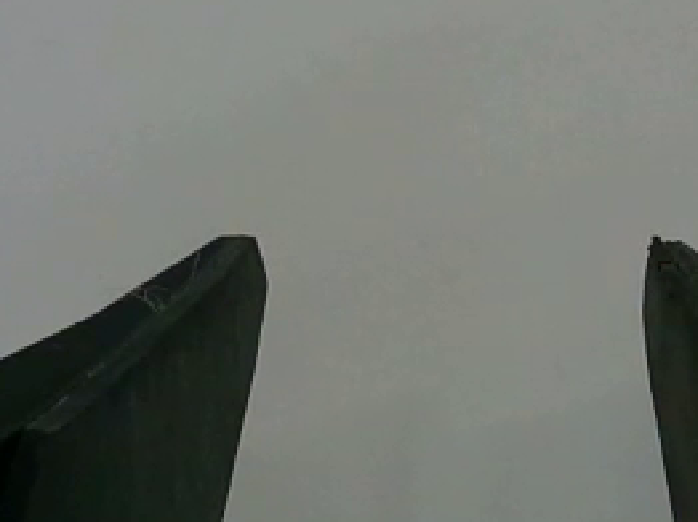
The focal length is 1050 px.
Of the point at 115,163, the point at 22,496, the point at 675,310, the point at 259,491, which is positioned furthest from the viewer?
the point at 115,163

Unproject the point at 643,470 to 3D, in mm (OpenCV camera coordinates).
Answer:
(65, 46, 229)

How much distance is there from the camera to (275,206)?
28.7 cm

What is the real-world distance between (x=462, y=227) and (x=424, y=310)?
2.2cm

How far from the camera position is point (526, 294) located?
24.9 centimetres

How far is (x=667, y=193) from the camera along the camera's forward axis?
23.7cm

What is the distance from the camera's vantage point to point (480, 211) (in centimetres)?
25.9

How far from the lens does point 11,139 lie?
1.111 ft

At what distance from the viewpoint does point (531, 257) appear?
0.250 meters

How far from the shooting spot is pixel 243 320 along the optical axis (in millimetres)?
150

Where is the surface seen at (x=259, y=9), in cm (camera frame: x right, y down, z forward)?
(-2.6, -7.3, 30.4)

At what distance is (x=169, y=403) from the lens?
11.8 cm

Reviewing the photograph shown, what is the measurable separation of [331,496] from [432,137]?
3.63 inches

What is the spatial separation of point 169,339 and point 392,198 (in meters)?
0.159

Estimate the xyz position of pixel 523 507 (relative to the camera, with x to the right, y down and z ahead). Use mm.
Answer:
(40, 55, 240)

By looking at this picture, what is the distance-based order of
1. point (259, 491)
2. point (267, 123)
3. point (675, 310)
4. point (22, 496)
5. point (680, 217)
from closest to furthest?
point (22, 496) → point (675, 310) → point (680, 217) → point (259, 491) → point (267, 123)

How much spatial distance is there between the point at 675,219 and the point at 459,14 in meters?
0.082

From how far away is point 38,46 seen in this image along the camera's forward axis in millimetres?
342

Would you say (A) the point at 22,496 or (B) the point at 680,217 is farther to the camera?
(B) the point at 680,217

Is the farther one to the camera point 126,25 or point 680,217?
point 126,25

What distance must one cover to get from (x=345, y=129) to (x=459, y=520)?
10.5cm

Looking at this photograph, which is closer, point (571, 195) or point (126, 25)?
point (571, 195)

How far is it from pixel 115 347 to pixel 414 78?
18.2cm
